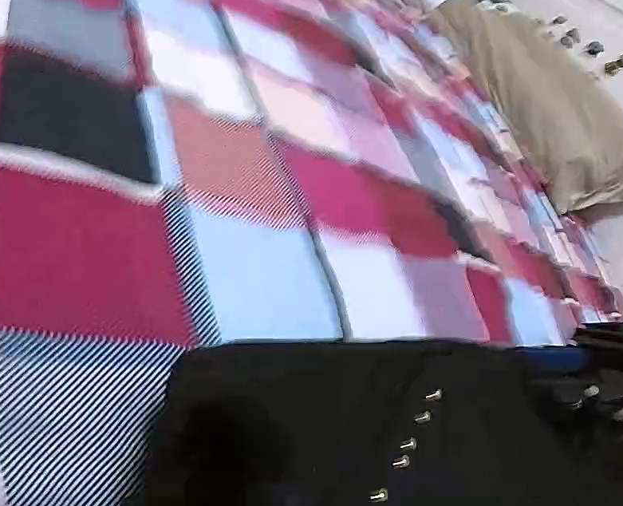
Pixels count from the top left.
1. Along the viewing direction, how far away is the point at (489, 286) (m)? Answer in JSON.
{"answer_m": 0.302}
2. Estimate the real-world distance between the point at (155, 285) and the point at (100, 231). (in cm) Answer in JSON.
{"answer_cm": 2.0}
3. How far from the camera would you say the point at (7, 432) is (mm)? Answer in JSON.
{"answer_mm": 75}
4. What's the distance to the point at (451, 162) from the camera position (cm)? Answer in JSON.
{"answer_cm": 40.0}
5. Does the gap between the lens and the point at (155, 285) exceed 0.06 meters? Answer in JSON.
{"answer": true}
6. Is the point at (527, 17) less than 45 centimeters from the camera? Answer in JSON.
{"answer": false}
